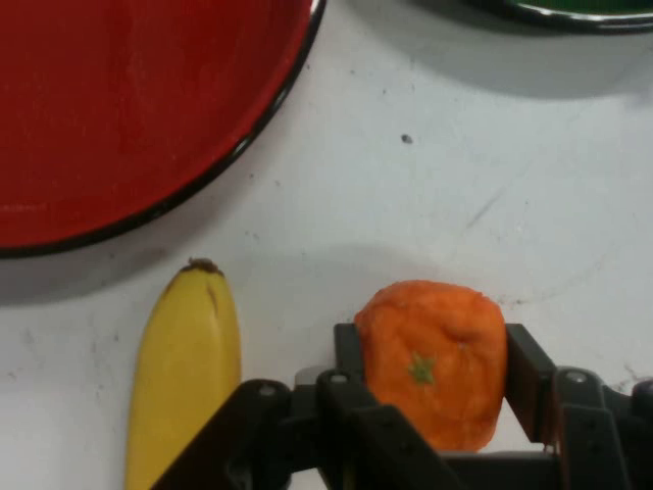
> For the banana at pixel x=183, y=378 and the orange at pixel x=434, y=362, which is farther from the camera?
The banana
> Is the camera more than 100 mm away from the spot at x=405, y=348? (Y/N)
Y
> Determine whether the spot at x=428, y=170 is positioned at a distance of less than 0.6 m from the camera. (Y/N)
Y
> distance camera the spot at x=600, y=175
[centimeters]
Around 24.3 cm
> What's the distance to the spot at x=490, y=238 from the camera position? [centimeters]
Around 24.2 cm
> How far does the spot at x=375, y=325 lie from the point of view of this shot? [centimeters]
Around 16.7 cm
